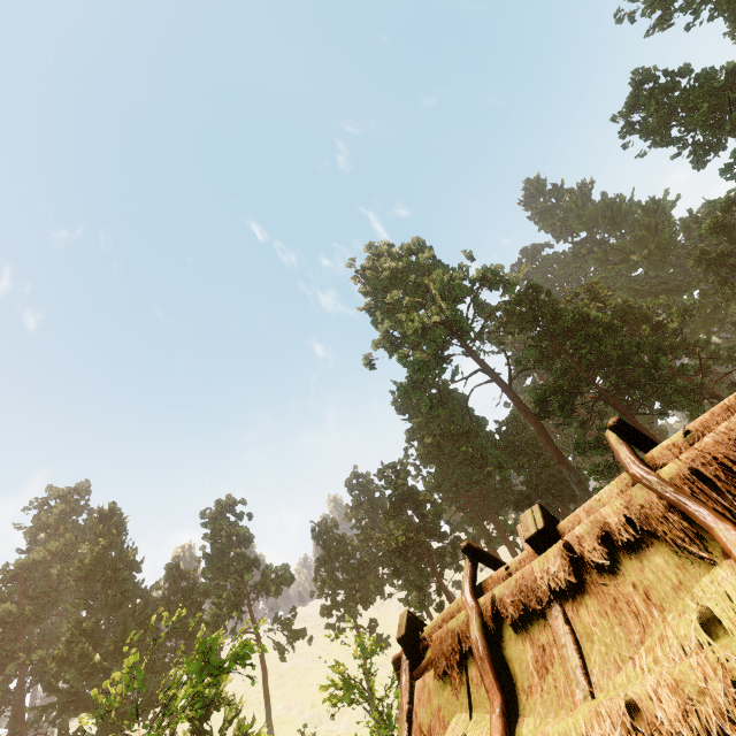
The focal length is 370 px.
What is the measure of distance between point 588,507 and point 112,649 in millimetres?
46645

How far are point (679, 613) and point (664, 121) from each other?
46502mm

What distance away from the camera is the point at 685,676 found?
6.30 feet

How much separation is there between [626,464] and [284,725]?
70021 millimetres

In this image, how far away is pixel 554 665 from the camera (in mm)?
2727

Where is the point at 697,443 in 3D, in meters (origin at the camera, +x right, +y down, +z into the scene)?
(2.37, 0.54, 2.64)

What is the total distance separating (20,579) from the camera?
39500 mm

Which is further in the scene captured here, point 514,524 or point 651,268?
point 651,268

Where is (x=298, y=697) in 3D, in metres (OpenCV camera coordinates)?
(-10.86, 51.42, 57.44)

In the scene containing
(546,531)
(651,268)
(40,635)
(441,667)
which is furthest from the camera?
(651,268)

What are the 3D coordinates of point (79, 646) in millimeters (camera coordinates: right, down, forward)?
(-25417, 24605, 32469)

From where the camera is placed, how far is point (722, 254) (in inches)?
1283

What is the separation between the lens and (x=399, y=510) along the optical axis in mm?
40344

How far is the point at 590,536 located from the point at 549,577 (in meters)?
0.50

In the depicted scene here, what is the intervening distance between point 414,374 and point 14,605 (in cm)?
4521

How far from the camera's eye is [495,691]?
9.19 feet

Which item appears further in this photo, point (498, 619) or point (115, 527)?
point (115, 527)

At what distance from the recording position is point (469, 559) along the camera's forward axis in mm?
4035

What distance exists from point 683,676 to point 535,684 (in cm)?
120

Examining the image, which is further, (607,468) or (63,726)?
(63,726)

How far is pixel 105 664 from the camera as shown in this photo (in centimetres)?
3272

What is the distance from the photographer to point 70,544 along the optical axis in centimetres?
4656

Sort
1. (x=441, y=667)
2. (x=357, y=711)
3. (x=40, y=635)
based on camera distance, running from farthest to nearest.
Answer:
(x=357, y=711)
(x=40, y=635)
(x=441, y=667)
